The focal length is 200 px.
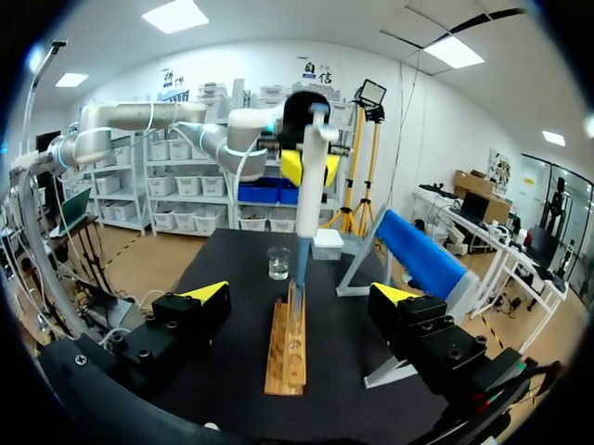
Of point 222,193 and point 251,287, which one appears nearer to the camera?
point 251,287

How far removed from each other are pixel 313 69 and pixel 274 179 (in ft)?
5.045

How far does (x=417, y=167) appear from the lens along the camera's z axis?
247.2cm

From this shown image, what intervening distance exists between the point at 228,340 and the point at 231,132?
0.457 m

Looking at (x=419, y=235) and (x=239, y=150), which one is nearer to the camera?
(x=419, y=235)

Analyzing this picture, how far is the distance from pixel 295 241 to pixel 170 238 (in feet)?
6.685

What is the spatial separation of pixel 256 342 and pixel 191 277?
302 mm

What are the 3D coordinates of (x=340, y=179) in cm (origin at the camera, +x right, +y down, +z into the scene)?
(48.6, -46.9, 237.5)

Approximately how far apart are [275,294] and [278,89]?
74.75 inches

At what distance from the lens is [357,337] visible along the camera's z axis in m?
0.375

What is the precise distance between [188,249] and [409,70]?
148.68 inches

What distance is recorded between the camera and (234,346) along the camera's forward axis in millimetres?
332

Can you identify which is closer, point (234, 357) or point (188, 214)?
point (234, 357)

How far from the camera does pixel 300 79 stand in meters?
1.981

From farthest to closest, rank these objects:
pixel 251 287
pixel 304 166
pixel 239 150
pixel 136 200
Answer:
pixel 136 200 > pixel 251 287 > pixel 239 150 > pixel 304 166

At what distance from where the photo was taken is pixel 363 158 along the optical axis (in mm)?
2367

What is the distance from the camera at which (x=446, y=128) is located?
7.344ft

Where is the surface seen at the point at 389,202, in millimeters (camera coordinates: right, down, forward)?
(1288, -212, 2653)

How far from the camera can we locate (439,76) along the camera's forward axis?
182.6 cm

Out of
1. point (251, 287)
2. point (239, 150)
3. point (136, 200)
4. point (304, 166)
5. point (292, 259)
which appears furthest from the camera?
point (136, 200)

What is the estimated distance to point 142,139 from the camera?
190.5 cm

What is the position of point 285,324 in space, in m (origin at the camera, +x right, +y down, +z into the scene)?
(-0.035, 0.242, 0.391)

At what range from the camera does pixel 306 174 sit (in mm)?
191
